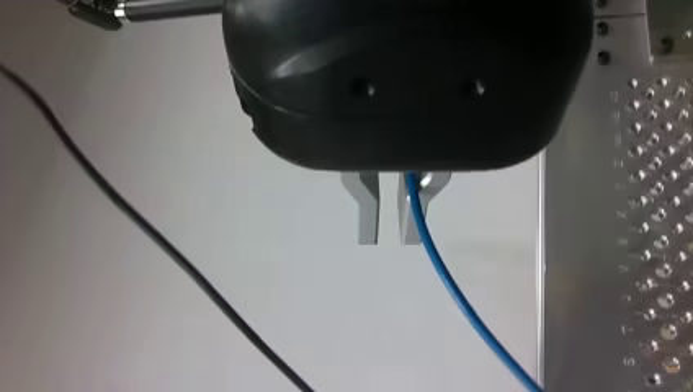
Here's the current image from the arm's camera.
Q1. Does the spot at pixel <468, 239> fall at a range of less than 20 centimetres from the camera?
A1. No

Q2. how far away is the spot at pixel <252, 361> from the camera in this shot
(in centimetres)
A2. Around 39.1 centimetres

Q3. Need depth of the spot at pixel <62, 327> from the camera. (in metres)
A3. Around 0.470 metres

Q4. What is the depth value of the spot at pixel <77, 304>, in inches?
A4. Around 18.7 inches

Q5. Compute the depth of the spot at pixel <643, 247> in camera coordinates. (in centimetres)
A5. Around 33.1 centimetres

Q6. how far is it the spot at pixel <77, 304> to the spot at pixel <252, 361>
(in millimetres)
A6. Around 204 millimetres

